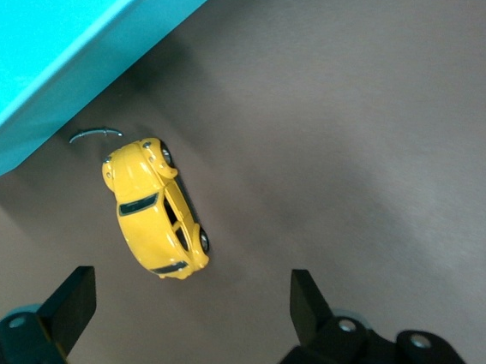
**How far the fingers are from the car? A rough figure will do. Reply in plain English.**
6 cm.

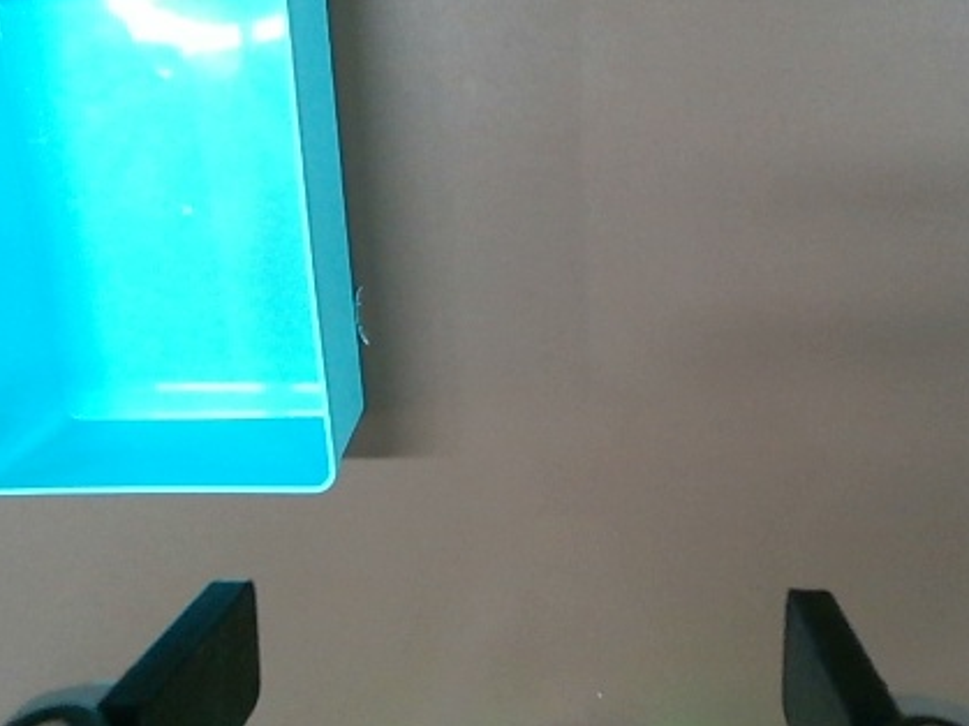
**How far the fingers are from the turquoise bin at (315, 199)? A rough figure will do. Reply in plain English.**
43 cm.

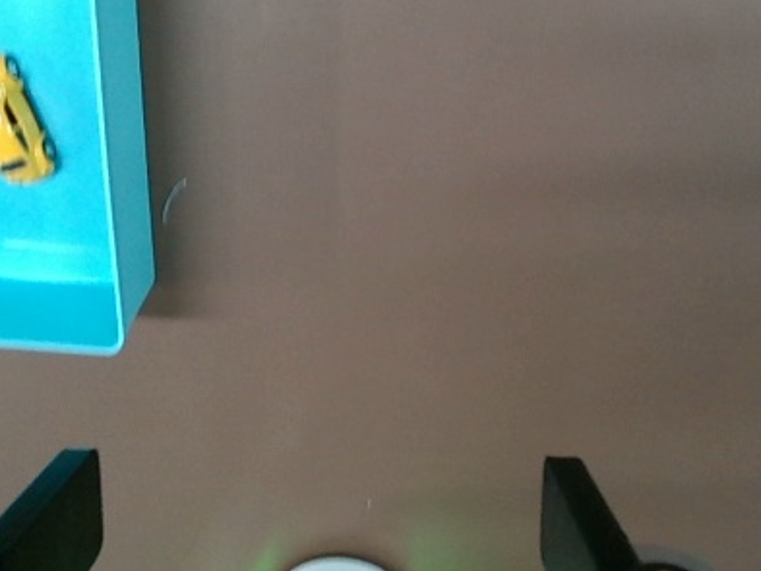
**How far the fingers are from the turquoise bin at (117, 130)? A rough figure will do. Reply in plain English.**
43 cm.

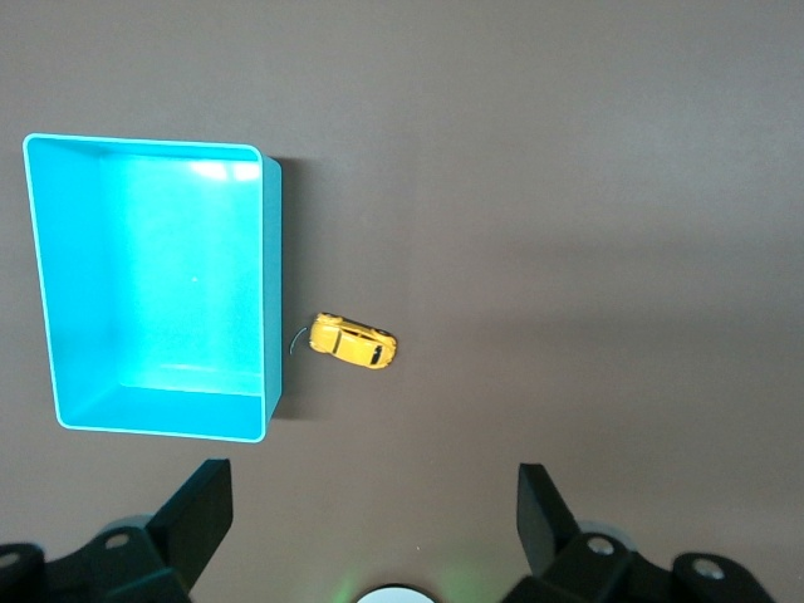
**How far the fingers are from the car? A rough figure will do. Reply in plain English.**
42 cm.

